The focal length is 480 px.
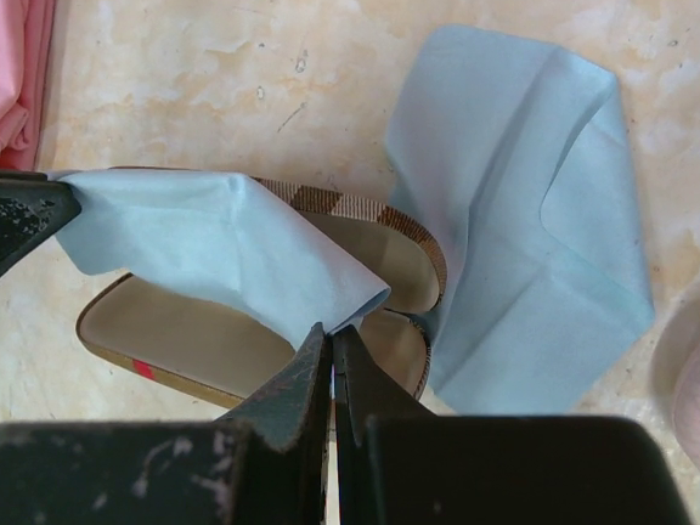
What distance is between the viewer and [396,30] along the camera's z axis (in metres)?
0.20

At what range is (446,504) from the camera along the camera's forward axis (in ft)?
0.10

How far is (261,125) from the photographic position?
0.754 feet

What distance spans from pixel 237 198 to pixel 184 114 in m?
0.12

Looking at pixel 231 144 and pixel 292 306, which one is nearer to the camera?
pixel 292 306

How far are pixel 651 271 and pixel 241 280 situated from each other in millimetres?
145

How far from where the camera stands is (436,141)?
19.3 cm

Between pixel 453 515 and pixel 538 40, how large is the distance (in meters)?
0.19

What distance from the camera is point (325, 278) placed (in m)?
0.14

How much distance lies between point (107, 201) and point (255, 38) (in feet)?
0.38

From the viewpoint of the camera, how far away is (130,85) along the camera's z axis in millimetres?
263

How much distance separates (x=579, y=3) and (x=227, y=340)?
0.612 ft

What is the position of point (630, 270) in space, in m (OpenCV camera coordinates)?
(0.095, 0.003, 0.160)

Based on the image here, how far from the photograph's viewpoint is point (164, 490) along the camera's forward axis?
1.20 inches

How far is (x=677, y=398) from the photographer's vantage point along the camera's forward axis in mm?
151

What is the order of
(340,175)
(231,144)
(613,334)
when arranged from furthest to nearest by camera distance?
(231,144), (340,175), (613,334)

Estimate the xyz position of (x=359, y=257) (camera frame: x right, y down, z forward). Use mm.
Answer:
(3, -2, 164)

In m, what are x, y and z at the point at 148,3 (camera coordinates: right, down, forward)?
(-0.109, -0.141, 0.257)

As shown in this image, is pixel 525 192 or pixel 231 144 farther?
pixel 231 144

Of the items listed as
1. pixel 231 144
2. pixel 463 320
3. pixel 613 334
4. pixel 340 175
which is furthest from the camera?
pixel 231 144

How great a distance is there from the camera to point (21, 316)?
302mm

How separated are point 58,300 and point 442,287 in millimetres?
243

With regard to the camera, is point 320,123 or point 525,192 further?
point 320,123
